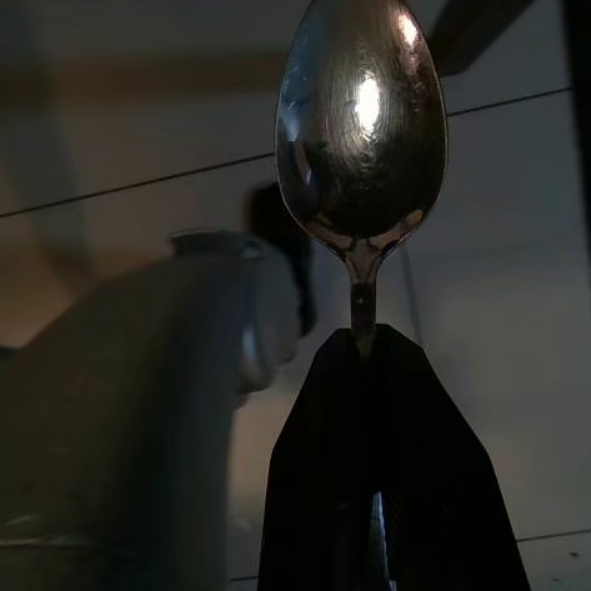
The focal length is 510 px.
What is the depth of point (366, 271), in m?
0.11
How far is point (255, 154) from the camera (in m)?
0.61
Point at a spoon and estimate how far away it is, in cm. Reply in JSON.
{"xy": [361, 113], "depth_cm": 10.3}
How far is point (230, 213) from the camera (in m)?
0.62
